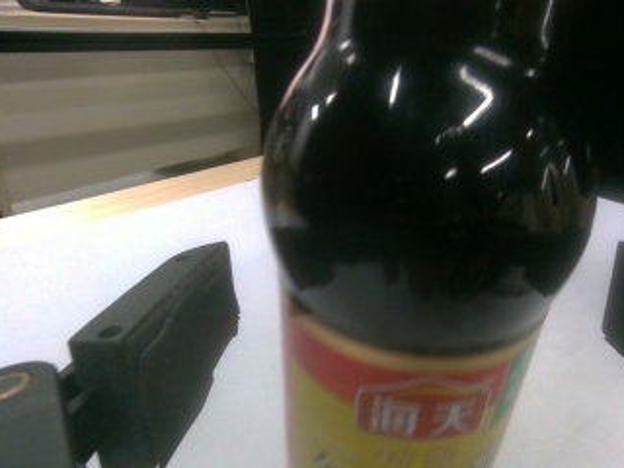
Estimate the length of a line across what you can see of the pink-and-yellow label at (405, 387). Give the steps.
Physical size ≈ 5.0 cm
Opposite edges: (289, 387), (519, 387)
Size in the image = 519 − 289 = 230 px
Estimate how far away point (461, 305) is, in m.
0.07
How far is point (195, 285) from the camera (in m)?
0.08
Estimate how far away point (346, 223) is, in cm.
6.3
